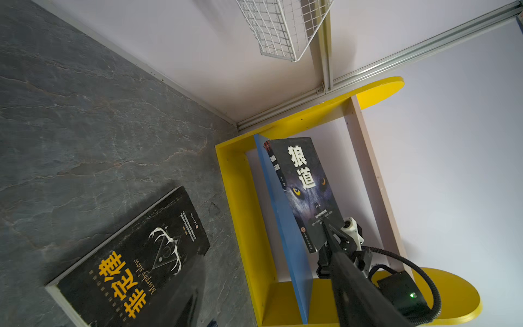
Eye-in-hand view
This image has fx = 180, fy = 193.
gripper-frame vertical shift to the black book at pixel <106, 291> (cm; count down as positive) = 14.4
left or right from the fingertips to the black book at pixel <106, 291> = left
